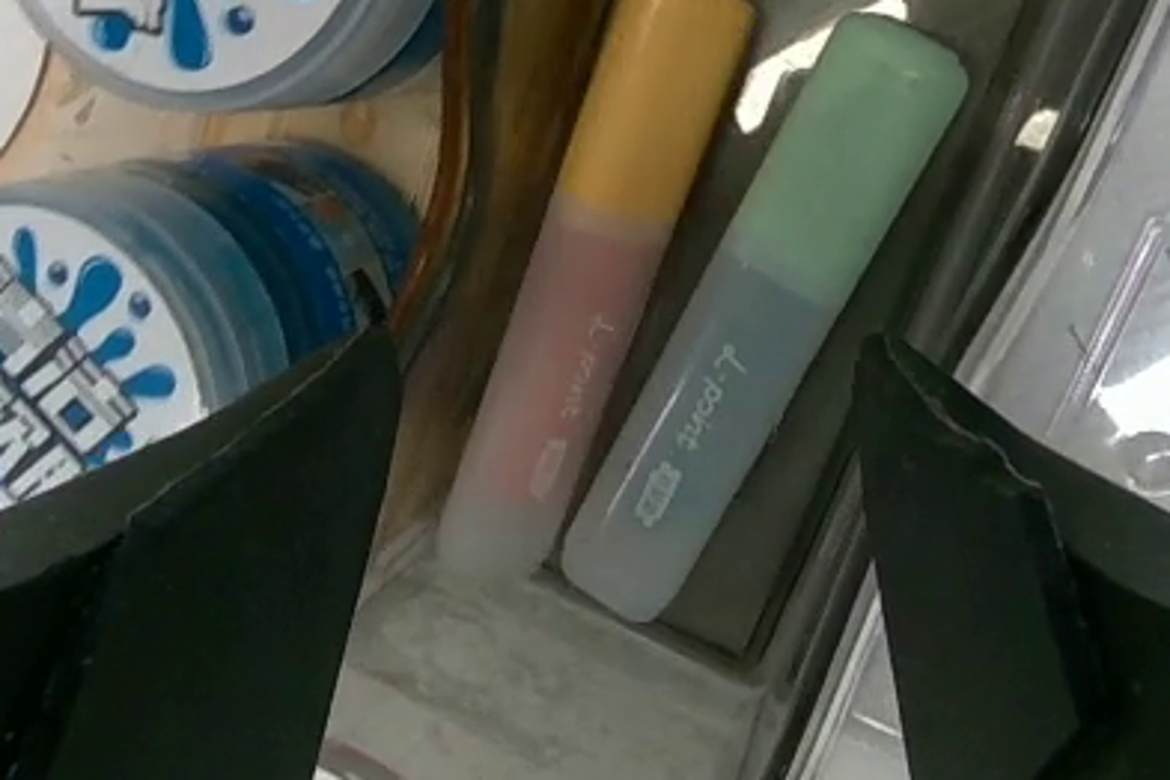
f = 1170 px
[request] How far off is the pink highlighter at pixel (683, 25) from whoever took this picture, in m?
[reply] 0.190
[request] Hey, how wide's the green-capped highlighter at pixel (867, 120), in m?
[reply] 0.022
